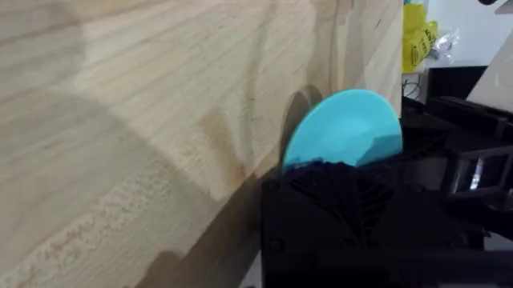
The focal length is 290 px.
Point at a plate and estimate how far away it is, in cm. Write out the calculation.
Location: (343, 131)
Edge pixels: (294, 131), (399, 124)
Span in the image = √((399 - 294)² + (131 - 124)²) = 105 px
Real span ≈ 6.8 cm
Depth = focal length · real span / span in the image = 290 · 6.8 / 105 = 18.8 cm
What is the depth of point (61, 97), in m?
0.077
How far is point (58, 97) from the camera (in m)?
0.076
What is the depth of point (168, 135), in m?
0.109
